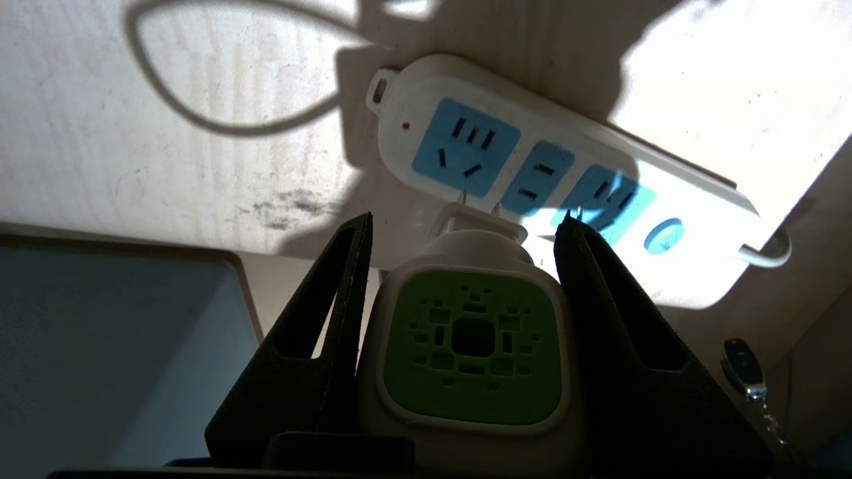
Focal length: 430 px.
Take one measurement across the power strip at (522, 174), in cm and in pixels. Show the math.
Physical size ≈ 21.0 cm
Edge pixels: (366, 101), (739, 275)
Apparent size = √((739 - 366)² + (275 - 101)²) = 412 px
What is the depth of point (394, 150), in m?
0.178
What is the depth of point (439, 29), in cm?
17.4
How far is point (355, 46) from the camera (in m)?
0.180
